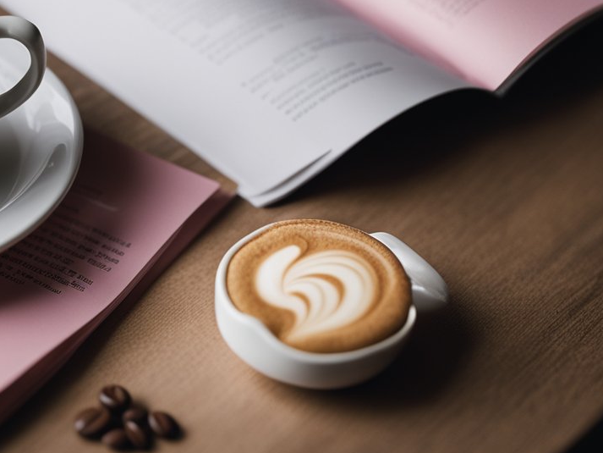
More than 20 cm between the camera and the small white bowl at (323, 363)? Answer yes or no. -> yes
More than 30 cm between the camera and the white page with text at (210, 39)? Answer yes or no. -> yes
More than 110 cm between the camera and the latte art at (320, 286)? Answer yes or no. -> no
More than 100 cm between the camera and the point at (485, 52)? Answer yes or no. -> no
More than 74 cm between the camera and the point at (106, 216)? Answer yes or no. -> no
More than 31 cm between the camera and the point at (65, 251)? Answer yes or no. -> yes
